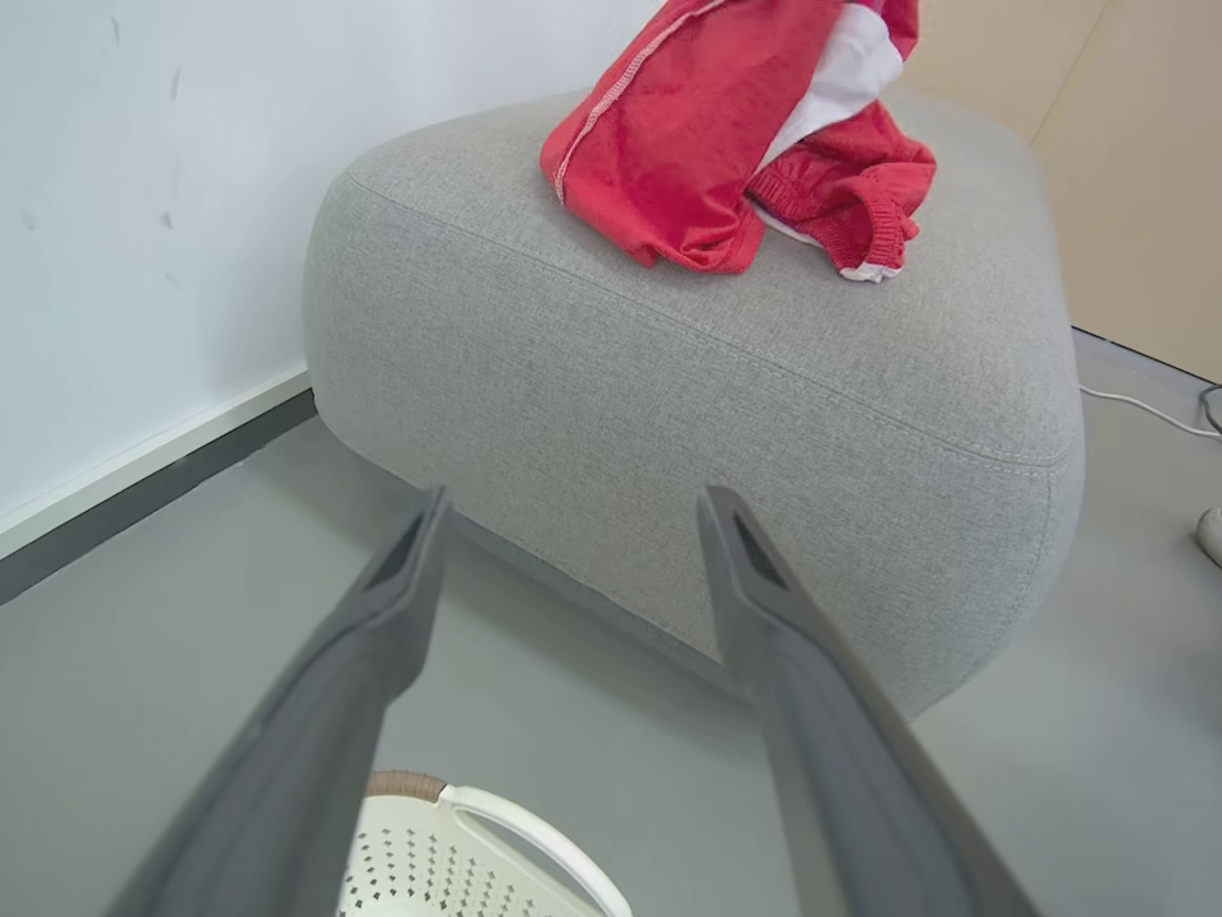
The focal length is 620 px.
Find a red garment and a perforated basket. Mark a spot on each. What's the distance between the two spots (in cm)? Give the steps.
Red garment: at (651, 157), depth ≈ 36.5 cm
Perforated basket: at (435, 867), depth ≈ 36.8 cm
Gap in the image plane ≈ 44.6 cm
Depth gap = 36.8 - 36.5 = 0.3 cm
Total distance = √(gap in the image plane² + depth gap²) = √(44.6² + 0.3²) = 44.6 cm
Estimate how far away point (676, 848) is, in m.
0.461
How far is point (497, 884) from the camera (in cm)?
35.8
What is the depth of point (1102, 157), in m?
1.139
